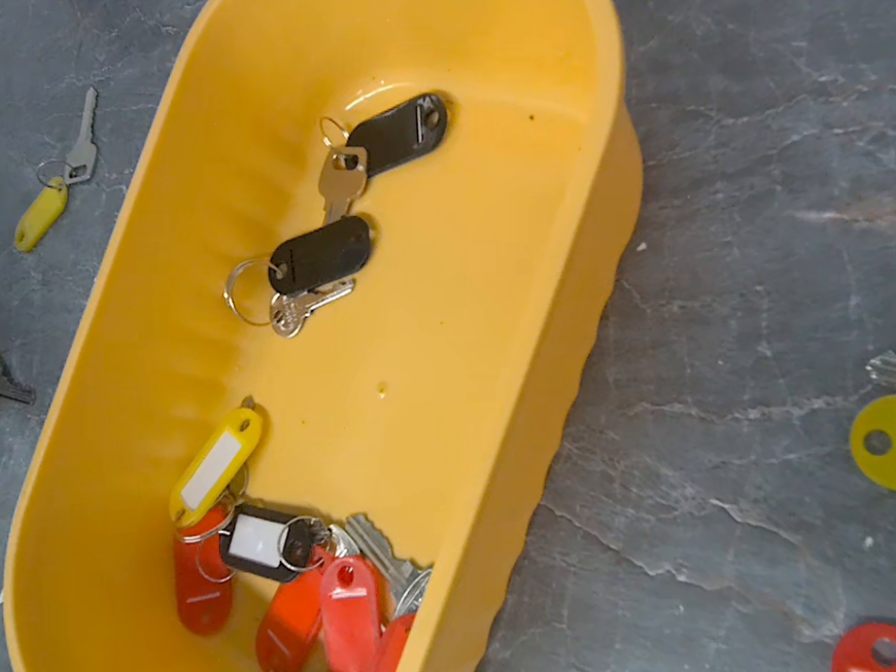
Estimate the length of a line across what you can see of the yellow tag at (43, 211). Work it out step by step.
Physical size ≈ 4.5 cm
Opposite edges: (17, 248), (64, 183)
Size in pixels = √((64 − 17)² + (248 − 183)²) = 80 px
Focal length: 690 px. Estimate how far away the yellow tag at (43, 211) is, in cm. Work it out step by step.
Distance from the camera = focal length × physical size ÷ size in pixels = 690 × 4.5 ÷ 80 = 38.8 cm
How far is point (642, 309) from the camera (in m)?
0.209
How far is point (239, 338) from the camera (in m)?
0.276
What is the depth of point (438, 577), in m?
0.159
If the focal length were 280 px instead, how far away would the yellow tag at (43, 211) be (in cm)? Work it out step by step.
Distance from the camera = focal length × physical size ÷ size in pixels = 280 × 4.5 ÷ 80 = 15.8 cm
